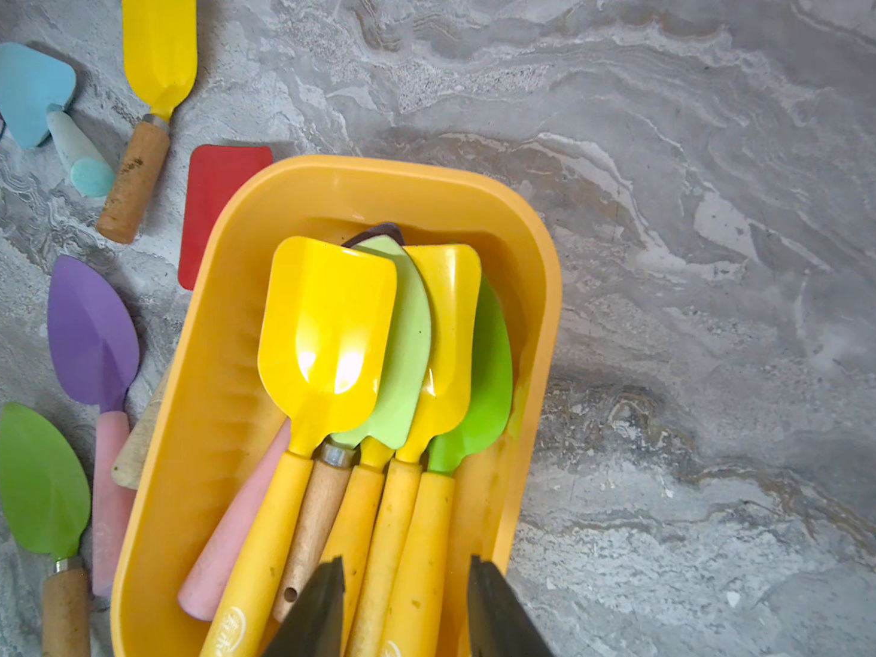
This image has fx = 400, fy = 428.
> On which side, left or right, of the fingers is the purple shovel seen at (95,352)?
left
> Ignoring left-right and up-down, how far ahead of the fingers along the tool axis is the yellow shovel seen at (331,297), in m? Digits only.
0.122
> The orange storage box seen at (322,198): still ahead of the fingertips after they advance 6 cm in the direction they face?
Yes
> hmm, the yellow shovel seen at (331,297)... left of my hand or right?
left
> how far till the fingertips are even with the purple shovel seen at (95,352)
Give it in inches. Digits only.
7.5
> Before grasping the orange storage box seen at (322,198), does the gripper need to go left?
Yes
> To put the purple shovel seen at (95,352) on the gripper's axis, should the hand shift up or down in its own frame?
down
